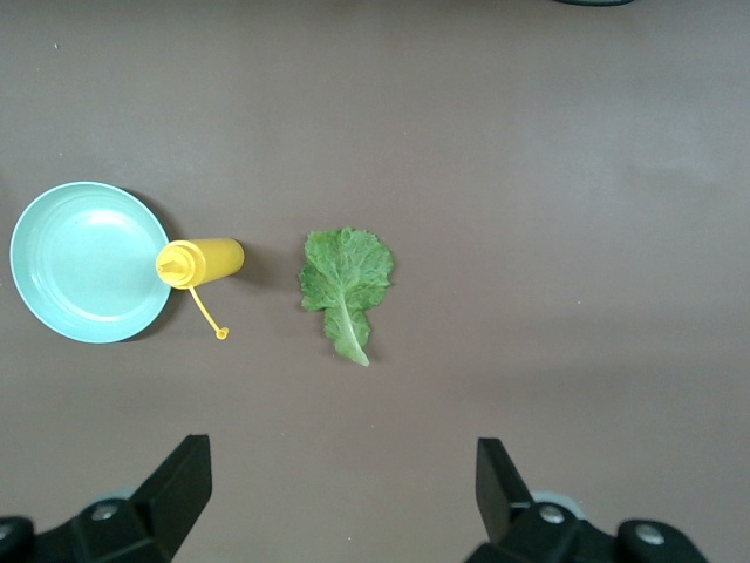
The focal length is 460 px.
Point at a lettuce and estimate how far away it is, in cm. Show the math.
Location: (343, 278)
Edges: (328, 336), (357, 229)
Size in the image = √((357 − 328)² + (336 − 229)²) = 111 px
True size ≈ 14.0 cm
Depth = focal length × true size ÷ size in the image = 460 × 14.0 ÷ 111 = 58.0 cm
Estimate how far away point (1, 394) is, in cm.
60.1
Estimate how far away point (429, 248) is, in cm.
57.4
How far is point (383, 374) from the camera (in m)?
0.597
